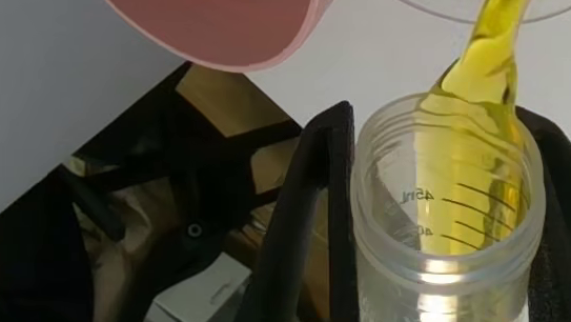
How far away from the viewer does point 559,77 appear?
255mm

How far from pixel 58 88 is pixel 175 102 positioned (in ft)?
2.025

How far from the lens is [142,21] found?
278 millimetres

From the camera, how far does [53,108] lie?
2.199 feet

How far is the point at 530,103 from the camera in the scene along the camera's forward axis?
0.899ft

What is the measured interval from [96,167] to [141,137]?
0.106m

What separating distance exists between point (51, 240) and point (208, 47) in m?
0.877

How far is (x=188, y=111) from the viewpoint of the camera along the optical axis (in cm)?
129.3

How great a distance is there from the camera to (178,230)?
3.949ft

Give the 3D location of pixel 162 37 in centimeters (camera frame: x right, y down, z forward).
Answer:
(-4.7, -4.9, 27.5)

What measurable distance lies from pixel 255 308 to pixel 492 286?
1.40 inches

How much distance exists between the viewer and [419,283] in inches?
3.89

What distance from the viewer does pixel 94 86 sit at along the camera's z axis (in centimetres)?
70.8

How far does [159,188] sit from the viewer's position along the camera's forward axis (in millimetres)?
1186

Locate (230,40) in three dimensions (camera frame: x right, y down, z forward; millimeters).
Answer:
(-20, -46, 262)

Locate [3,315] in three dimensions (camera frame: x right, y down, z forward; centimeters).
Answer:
(-40.7, 22.6, 105.9)
